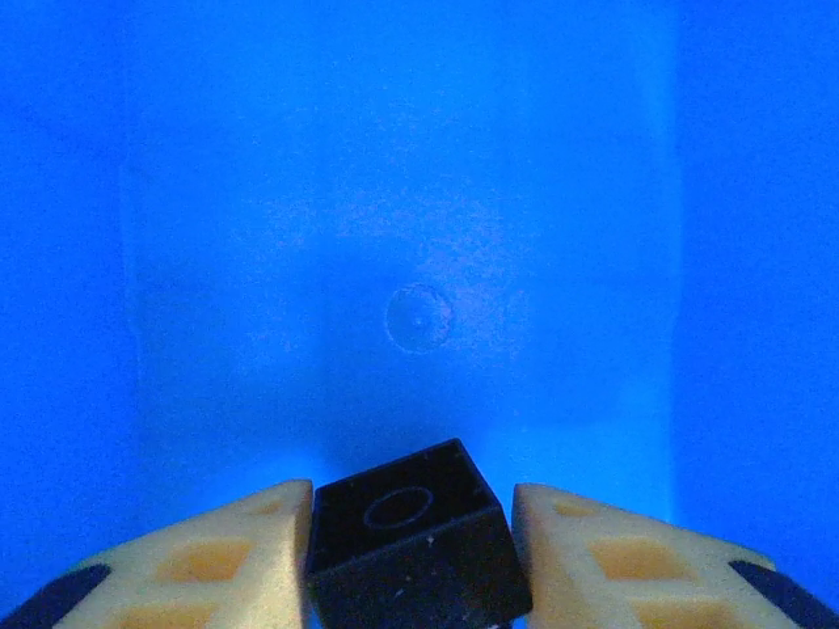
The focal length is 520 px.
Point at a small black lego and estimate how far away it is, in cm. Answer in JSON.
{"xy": [416, 557], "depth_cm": 7.2}
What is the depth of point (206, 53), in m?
0.108
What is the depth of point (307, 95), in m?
0.111
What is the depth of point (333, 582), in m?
0.070
